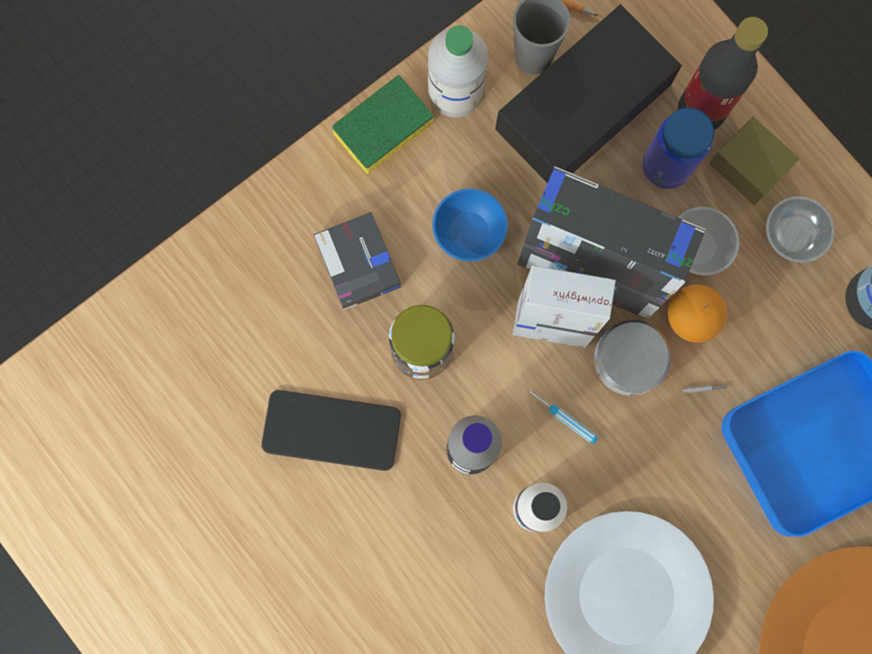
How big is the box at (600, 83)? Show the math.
Physical size ≈ 20.6 cm
Endpoints: (520, 155), (652, 37)
Apparent size = sqrt((652 - 520)^2 + (155 - 37)^2) = 177 px
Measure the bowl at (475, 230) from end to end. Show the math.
Physical size ≈ 8.7 cm
Endpoints: (443, 198), (496, 250)
Apparent size = sqrt((496 - 443)^2 + (250 - 198)^2) = 74 px
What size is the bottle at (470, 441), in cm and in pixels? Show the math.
Physical size ≈ 5.5 cm
Endpoints: (454, 425), (491, 463)
Apparent size = sqrt((491 - 454)^2 + (463 - 425)^2) = 53 px
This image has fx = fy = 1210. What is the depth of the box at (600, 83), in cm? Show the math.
Distance from the camera = focal length * physical size / apparent size = 1210 * 20.6 / 177 = 140.8 cm
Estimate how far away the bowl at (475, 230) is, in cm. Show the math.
Distance from the camera = focal length * physical size / apparent size = 1210 * 8.7 / 74 = 142.3 cm
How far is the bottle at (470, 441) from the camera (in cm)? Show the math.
Distance from the camera = focal length * physical size / apparent size = 1210 * 5.5 / 53 = 125.6 cm
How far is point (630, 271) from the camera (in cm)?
126.2
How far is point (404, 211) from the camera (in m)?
1.445
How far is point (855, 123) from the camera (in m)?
2.291
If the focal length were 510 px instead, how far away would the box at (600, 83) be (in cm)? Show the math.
Distance from the camera = focal length * physical size / apparent size = 510 * 20.6 / 177 = 59.4 cm
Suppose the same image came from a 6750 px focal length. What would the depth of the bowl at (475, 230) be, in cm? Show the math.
Distance from the camera = focal length * physical size / apparent size = 6750 * 8.7 / 74 = 793.6 cm
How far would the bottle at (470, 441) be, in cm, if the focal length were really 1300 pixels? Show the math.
Distance from the camera = focal length * physical size / apparent size = 1300 * 5.5 / 53 = 134.9 cm
